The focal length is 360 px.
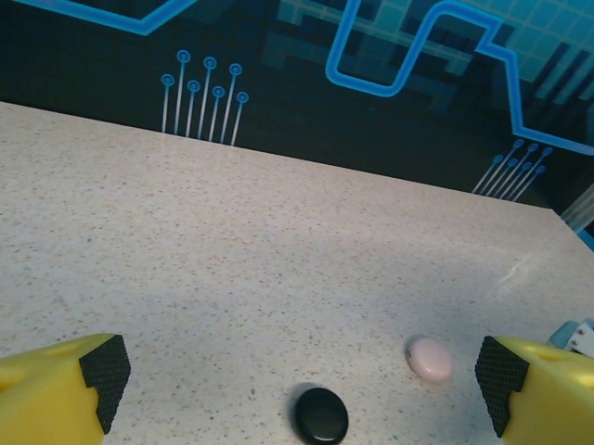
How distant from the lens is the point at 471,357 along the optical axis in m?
0.423

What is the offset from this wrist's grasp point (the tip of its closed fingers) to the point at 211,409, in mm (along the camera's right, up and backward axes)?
(-73, -122, -205)

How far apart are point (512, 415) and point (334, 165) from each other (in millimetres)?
601

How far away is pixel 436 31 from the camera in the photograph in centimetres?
52.7

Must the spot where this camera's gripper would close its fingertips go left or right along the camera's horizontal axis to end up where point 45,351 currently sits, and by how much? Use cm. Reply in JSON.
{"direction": "left", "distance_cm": 5.6}

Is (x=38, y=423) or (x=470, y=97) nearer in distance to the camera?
(x=38, y=423)

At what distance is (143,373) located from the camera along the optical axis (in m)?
0.303

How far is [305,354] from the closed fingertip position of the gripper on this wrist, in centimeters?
28.6

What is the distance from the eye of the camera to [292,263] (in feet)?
1.475

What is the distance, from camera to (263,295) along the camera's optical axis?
15.75 inches

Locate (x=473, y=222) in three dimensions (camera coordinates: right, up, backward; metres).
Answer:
(0.326, -0.002, -0.662)

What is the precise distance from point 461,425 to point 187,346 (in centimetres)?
28.0

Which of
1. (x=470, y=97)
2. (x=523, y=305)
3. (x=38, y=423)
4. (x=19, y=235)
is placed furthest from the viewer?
(x=470, y=97)

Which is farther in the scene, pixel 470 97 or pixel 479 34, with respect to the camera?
pixel 470 97

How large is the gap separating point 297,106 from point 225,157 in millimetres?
142

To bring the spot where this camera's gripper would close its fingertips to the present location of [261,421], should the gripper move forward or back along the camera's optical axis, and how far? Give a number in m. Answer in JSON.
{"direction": "forward", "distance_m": 0.210}

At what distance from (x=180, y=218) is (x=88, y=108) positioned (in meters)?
0.253

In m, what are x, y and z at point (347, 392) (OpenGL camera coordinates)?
(0.049, -0.164, -0.345)

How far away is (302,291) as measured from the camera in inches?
16.57

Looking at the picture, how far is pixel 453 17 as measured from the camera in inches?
20.37

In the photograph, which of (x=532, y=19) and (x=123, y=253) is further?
(x=532, y=19)

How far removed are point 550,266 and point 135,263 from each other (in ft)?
2.188

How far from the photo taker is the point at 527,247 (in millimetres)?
654

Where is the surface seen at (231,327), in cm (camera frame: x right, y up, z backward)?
(-6.5, -10.5, -36.0)

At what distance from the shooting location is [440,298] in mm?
483

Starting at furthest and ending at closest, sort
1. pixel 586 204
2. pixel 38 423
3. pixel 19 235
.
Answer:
pixel 586 204 > pixel 19 235 > pixel 38 423

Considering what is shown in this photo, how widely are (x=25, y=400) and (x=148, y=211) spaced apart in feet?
1.318
